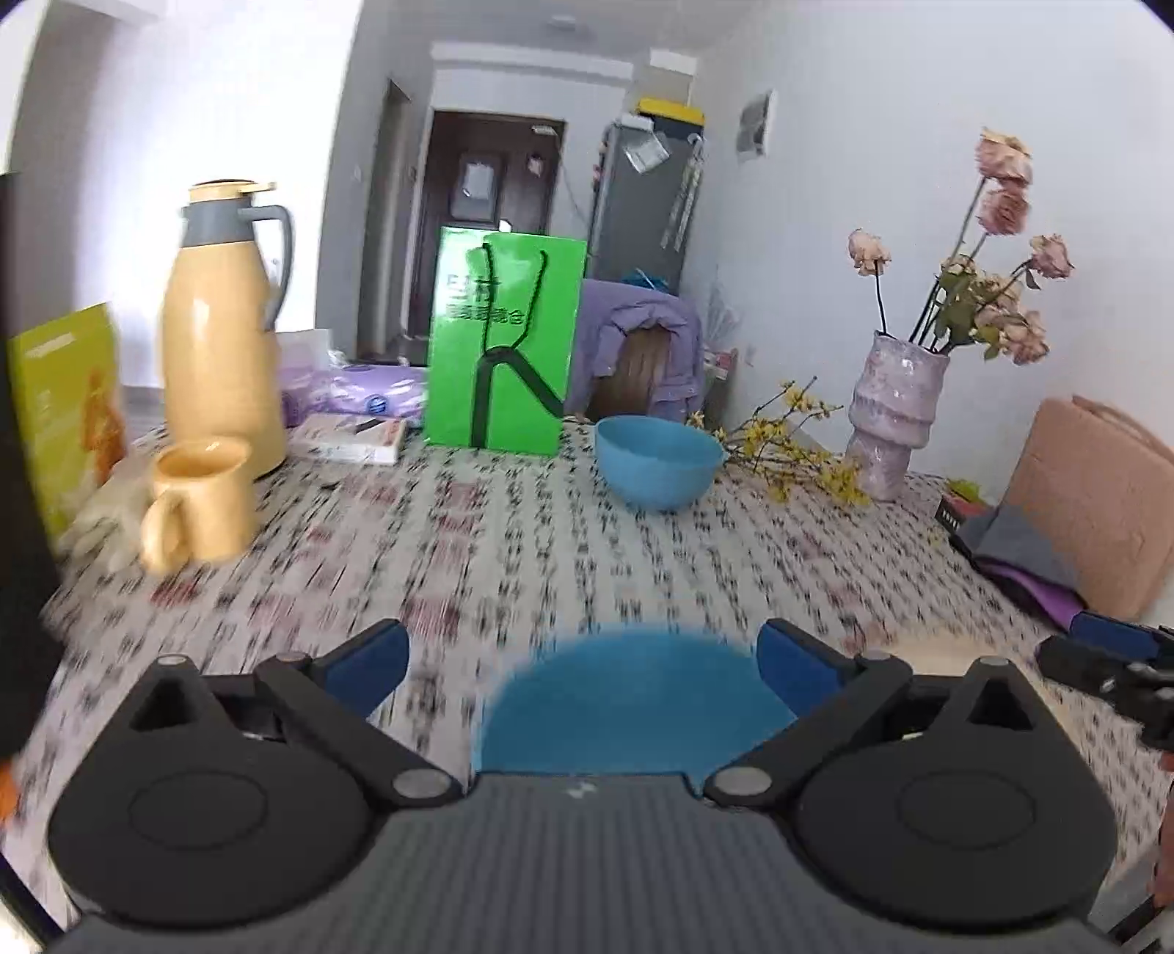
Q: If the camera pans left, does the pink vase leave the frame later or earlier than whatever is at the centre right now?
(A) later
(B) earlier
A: (B)
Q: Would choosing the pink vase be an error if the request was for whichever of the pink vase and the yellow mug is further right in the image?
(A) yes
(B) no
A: (B)
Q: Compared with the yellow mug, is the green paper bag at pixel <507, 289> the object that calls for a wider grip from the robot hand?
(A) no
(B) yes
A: (B)
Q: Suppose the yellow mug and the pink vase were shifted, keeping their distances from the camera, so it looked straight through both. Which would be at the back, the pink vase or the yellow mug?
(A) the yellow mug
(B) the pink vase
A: (B)
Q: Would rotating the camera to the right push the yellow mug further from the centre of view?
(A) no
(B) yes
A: (B)
